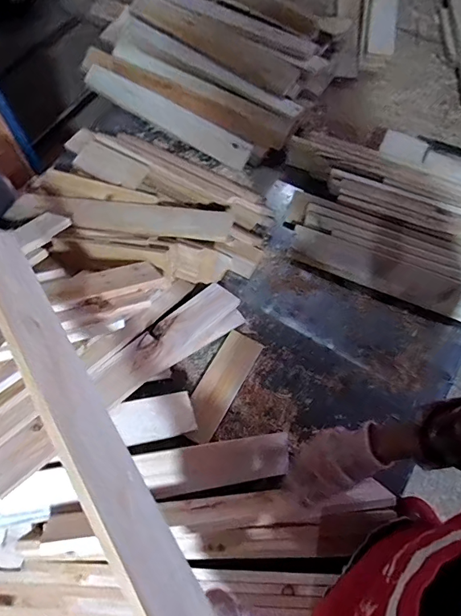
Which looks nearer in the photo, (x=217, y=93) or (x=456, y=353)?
(x=456, y=353)

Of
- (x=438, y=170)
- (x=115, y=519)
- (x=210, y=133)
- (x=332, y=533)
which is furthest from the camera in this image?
(x=210, y=133)

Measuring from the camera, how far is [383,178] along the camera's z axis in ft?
2.91

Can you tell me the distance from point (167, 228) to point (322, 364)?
1.254ft

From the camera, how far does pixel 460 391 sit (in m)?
1.41

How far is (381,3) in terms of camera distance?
113.3cm

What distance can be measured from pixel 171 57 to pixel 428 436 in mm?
1009

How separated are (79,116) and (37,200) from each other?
0.86 metres

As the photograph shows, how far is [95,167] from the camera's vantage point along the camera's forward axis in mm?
919

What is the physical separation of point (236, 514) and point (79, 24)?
2271 mm

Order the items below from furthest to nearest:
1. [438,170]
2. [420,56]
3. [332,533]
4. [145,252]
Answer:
[420,56] → [438,170] → [145,252] → [332,533]

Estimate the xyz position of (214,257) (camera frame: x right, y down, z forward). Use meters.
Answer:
(-0.032, -0.096, 0.826)

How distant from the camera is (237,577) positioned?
0.58 m

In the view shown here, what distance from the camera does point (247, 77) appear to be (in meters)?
1.00

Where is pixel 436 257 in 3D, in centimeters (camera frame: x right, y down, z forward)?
(39.0, -9.5, 81.1)

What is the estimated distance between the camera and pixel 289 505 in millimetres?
613

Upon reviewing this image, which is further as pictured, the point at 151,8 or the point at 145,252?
the point at 151,8

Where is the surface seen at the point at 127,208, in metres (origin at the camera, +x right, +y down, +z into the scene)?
(-0.202, -0.192, 0.828)

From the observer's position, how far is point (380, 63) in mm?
1093

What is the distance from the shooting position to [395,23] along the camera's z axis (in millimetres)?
1124

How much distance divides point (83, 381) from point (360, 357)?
20.57 inches

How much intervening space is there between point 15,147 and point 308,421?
0.83m
